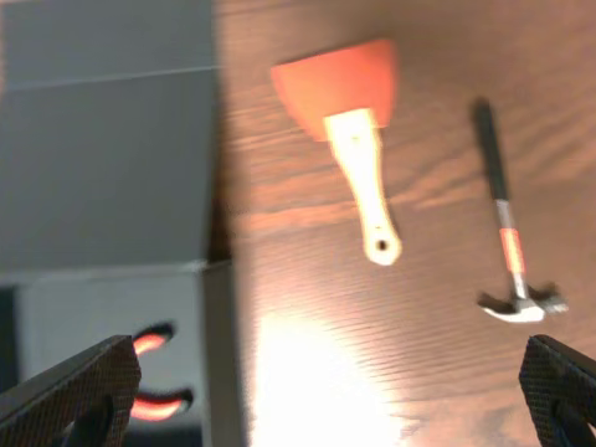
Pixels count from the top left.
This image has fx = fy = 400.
(1) Distance between the surface at (88, 129) and the surface at (435, 370) please
Answer in millimeters.
Solution: About 354mm
(2) From the camera, how far is the surface at (88, 68) in millimeters?
Solution: About 366mm
(3) the depth at the surface at (512, 281) in millimeters?
Solution: About 326mm
(4) Tell me the distance between the camera and the surface at (13, 170). Answer in millimeters.
Solution: About 332mm
(5) how far is the surface at (13, 170) from the surface at (529, 86) in real life
Answer in millimeters.
Solution: About 427mm
(6) What is the depth value of the surface at (529, 86) in millimeters?
Solution: About 325mm
(7) Estimate the real-world distance between the surface at (512, 281) and the surface at (88, 68). Answer in millimeters.
Solution: About 410mm
(8) Tell me how far into the scene the surface at (88, 129) sits, measured from the camera. Answer in millimeters.
Solution: About 345mm
